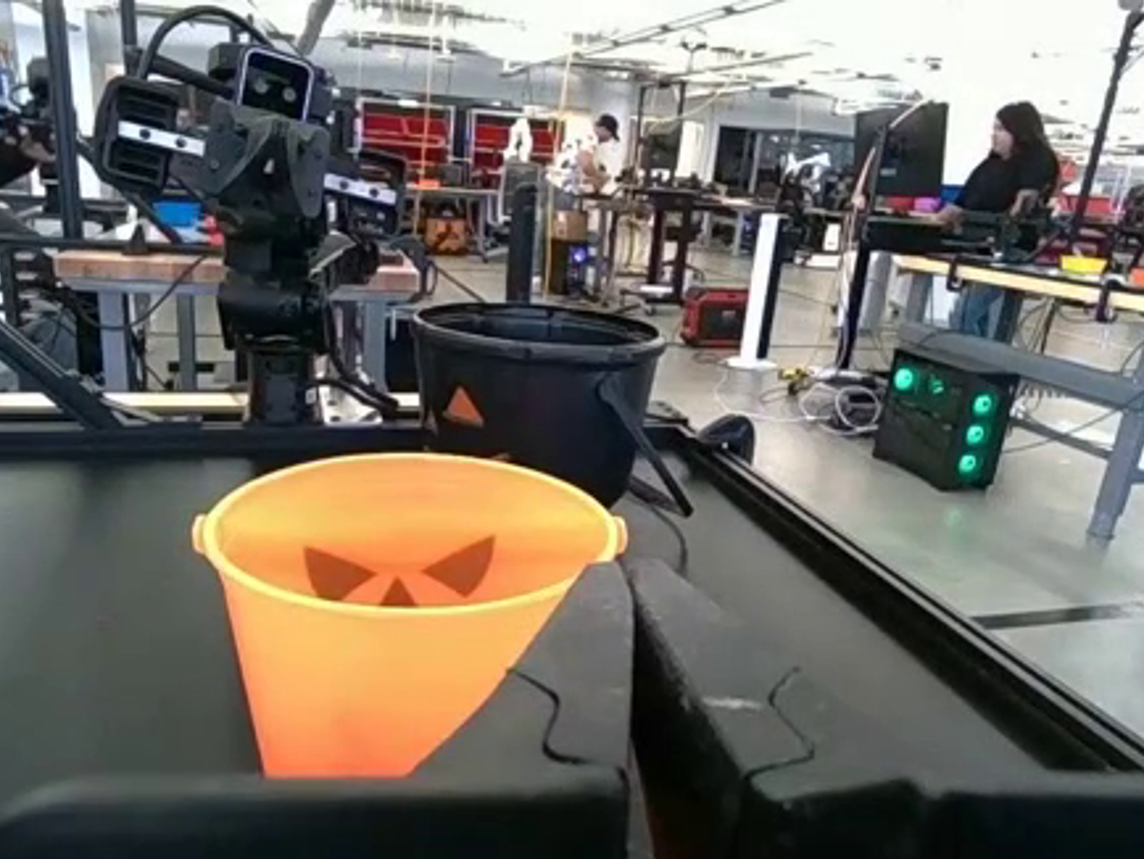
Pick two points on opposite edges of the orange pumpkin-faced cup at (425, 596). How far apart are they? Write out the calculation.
Real size ≈ 13.6 cm
Edges: (237, 655), (625, 535)
Size in pixels = √((625 - 237)² + (655 - 535)²) = 406 px
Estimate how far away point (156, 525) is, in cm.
55.4
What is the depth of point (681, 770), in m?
0.079
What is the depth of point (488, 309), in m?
0.664
